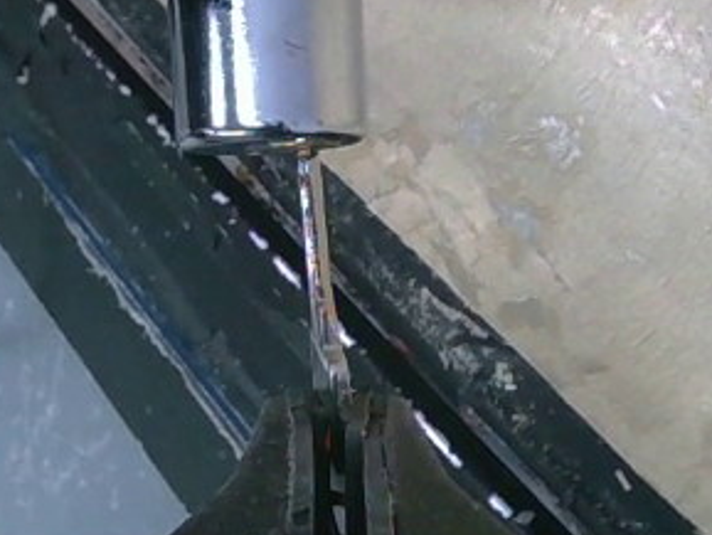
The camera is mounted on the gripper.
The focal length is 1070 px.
Give me the depth of point [8, 383]. [cm] Return JSON.
Answer: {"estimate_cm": 46}
Check whether the distance from the camera to point [240, 40] exceeds 5 cm. Return JSON.
Answer: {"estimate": true}
what depth is point [289, 45] at
[cm] Return JSON.
Answer: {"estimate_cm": 13}
Could you tell me how far apart point [289, 45] and point [20, 523] really are? [cm] Return JSON.
Answer: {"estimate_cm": 41}
Pick the farther one: point [20, 523] or point [612, 371]. Return JSON.
Answer: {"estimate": "point [20, 523]"}
How far from the camera would you say point [383, 13] is? [cm] Return JSON.
Answer: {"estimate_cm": 27}
camera to point [65, 80] distance pls
[cm] Return JSON.
Answer: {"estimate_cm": 38}
